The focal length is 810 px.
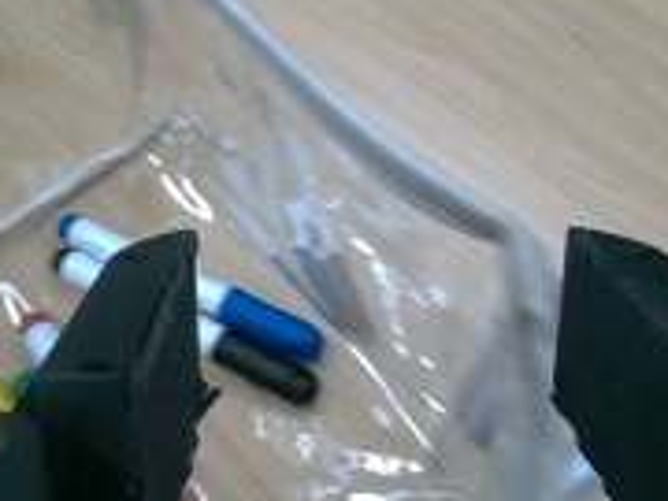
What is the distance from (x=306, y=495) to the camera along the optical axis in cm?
31.9

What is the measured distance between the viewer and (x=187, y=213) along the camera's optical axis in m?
0.386

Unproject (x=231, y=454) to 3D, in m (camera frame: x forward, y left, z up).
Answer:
(0.327, 0.041, -0.083)

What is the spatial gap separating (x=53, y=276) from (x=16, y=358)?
0.041 meters

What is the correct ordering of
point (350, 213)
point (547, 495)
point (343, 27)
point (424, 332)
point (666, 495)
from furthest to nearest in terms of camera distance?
point (343, 27) → point (350, 213) → point (424, 332) → point (547, 495) → point (666, 495)

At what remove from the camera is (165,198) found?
39.0 centimetres

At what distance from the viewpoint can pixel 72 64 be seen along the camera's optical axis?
1.430ft

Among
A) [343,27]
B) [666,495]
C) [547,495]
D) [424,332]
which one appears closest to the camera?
[666,495]

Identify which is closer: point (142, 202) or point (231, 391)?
point (231, 391)

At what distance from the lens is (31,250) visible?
375 mm

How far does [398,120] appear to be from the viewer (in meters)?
0.411

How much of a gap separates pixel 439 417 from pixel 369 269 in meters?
0.075

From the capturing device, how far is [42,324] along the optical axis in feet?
1.126

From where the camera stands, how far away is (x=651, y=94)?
41.6 cm

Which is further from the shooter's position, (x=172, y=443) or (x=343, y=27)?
(x=343, y=27)

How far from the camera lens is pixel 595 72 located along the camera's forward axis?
1.393ft

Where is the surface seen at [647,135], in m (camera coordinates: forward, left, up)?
(0.403, -0.155, 0.057)

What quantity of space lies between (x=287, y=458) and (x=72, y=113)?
0.217 m

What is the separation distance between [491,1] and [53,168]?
25.4 centimetres

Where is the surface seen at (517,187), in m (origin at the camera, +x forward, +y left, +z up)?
(0.390, -0.088, 0.030)

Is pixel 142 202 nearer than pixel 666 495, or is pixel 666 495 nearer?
pixel 666 495

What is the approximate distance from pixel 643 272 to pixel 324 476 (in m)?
0.253

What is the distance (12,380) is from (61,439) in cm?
29.0
